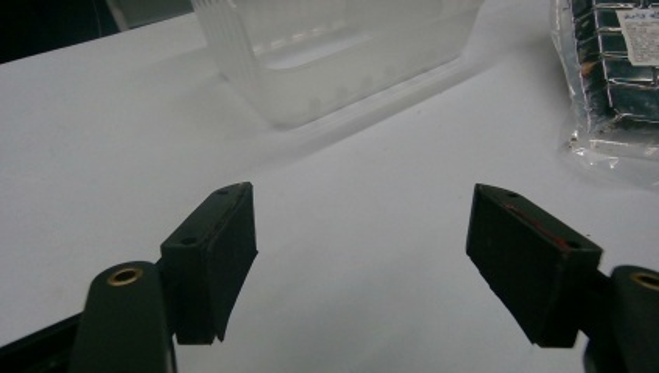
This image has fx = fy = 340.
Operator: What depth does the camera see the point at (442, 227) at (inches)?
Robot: Roughly 7.7 inches
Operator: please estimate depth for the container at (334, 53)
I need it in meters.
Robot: Roughly 0.229 meters
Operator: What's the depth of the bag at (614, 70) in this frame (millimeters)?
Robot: Roughly 264 millimeters
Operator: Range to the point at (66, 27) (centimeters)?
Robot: Roughly 144.3 centimeters
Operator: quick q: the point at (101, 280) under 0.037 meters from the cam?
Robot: Nope
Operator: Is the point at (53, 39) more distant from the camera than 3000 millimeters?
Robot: Nope
